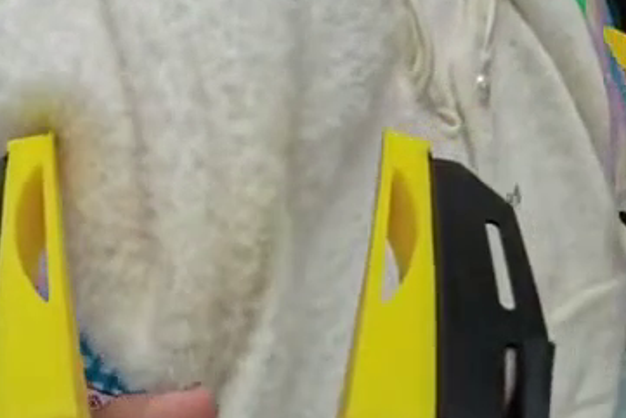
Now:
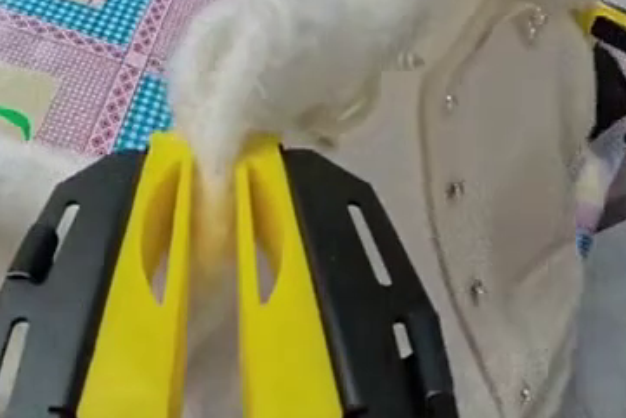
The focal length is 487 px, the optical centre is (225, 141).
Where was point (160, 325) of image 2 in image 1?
moved
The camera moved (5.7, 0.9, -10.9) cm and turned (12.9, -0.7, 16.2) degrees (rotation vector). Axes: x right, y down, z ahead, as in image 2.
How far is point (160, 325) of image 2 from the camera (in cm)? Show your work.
Same point in image 1: it moved, so can't triangulate
Depth ≈ 7.5 cm
